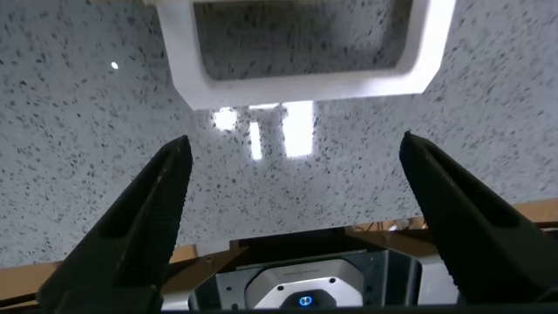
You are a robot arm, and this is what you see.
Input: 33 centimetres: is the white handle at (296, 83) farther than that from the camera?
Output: no
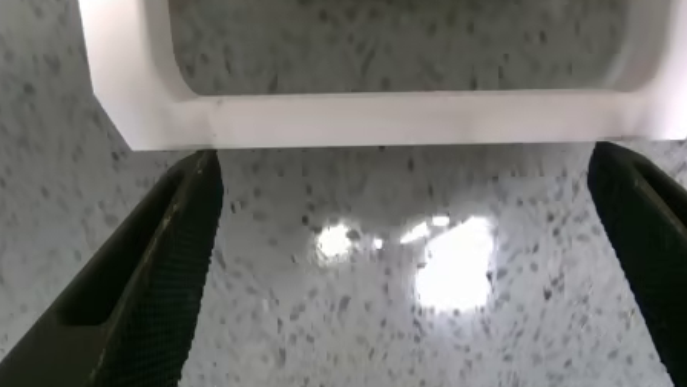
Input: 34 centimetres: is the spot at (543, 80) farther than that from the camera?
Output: no
